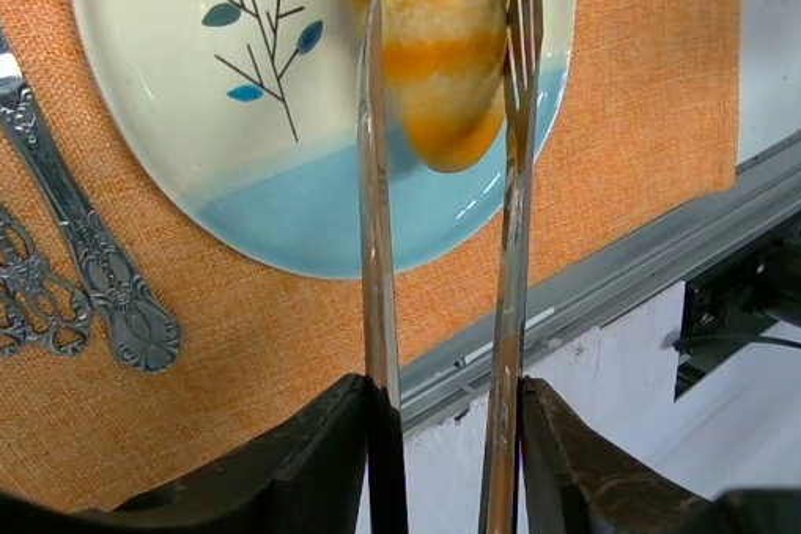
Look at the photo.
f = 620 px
side-to-side offset of the plate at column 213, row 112 from fingertips
In centimeters, please.

8.6 centimetres to the left

side-to-side offset of the bread from fingertips
In centimeters, please.

0.4 centimetres to the left

How far away from the viewer does the bread sit (centimeters)?

21.2 centimetres

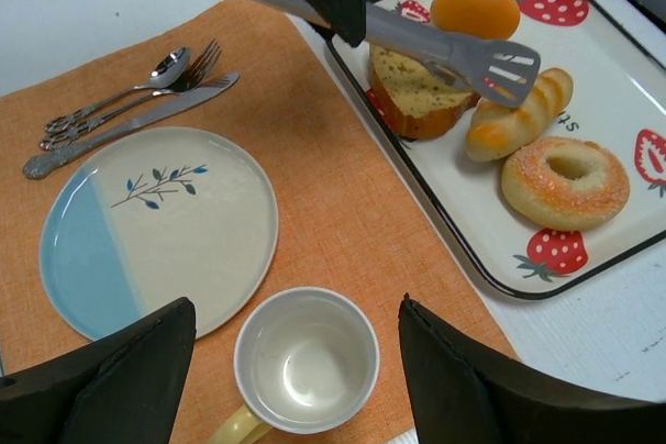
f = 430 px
side-to-side offset of the strawberry-print tray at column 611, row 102 from fingertips
In centimeters, please.

28.9 centimetres to the right

side-to-side offset of the sugared donut from fingertips
In centimeters, please.

20.6 centimetres to the right

How far away from the viewer does the yellow cup sit (centimeters)?

32.6 centimetres

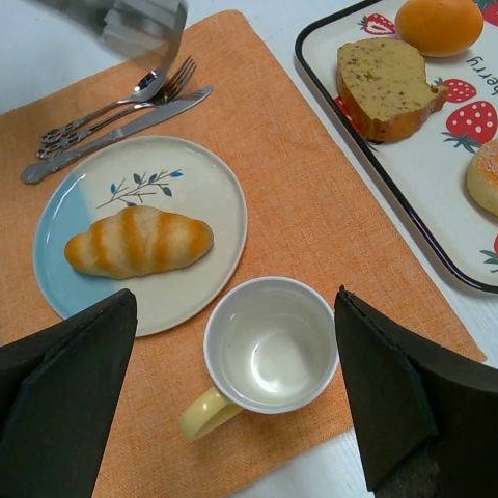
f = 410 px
side-to-side offset of the yellow mug from fingertips
In centimeters, please.

2.1 centimetres to the right

How far away from the viewer does the yellow mug sit (centimeters)?

32.1 centimetres

